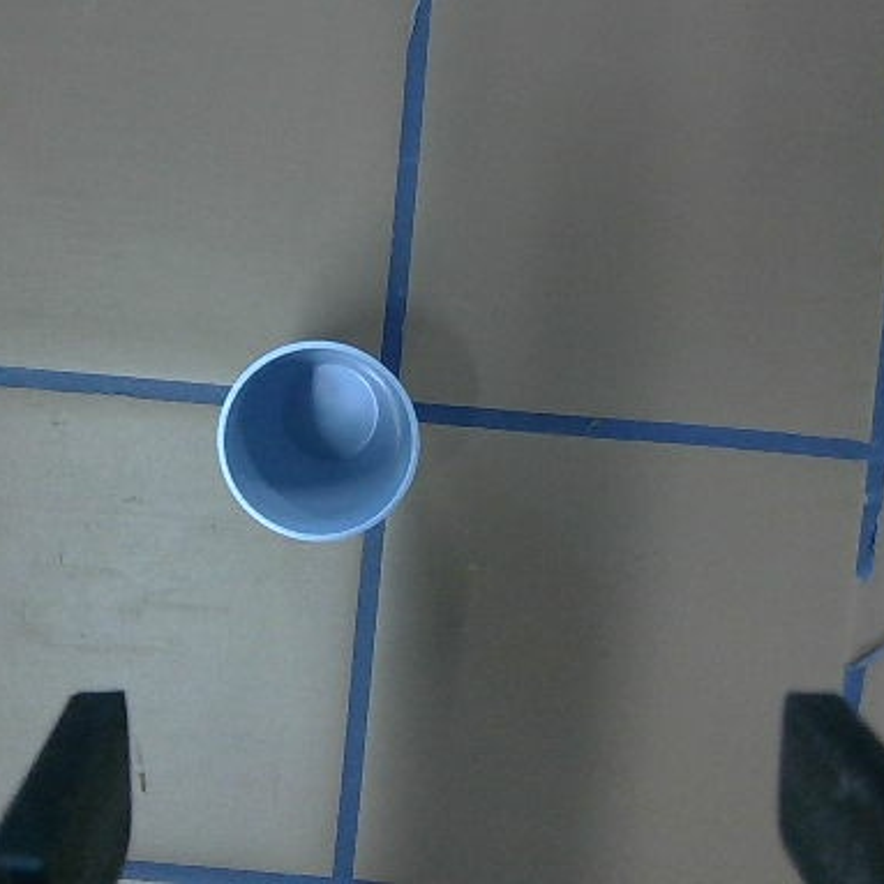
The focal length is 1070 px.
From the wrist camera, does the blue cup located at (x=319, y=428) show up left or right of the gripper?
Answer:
left
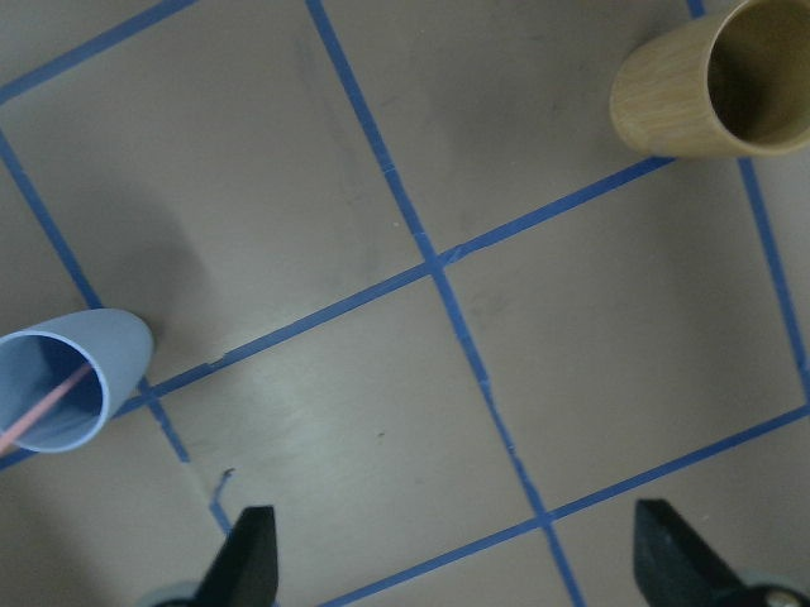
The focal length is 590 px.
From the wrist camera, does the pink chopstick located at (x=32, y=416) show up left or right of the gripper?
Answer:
left
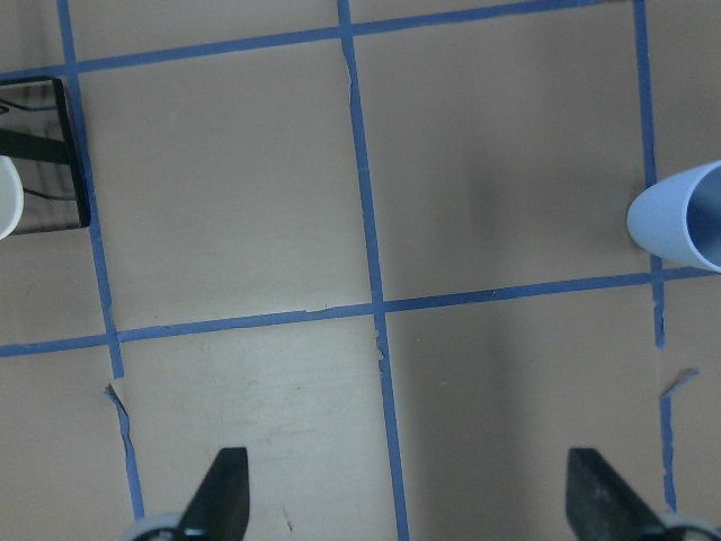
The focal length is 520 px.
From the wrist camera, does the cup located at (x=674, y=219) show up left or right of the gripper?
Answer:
right
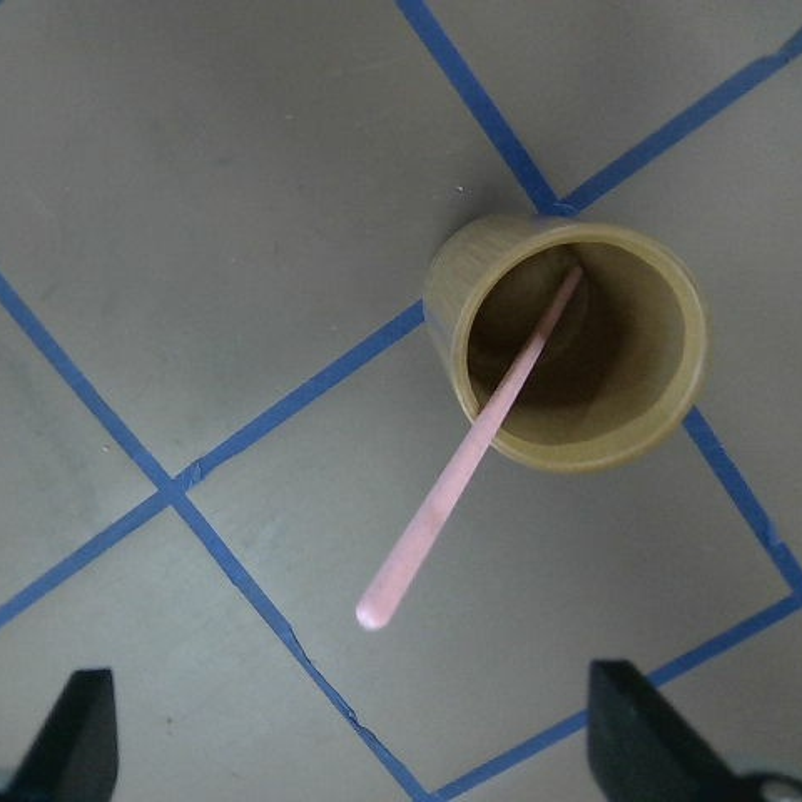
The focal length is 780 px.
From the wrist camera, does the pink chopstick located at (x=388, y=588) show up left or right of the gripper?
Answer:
right
